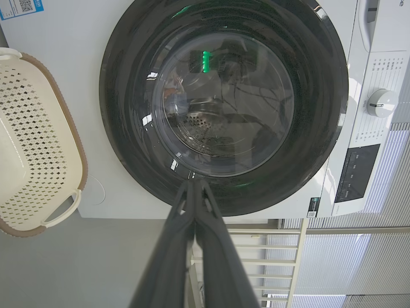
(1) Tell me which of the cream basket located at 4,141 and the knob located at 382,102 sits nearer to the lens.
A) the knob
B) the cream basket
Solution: A
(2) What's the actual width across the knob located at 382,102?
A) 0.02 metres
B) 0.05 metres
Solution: B
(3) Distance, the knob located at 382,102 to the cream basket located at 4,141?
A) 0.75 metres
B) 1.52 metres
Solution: A
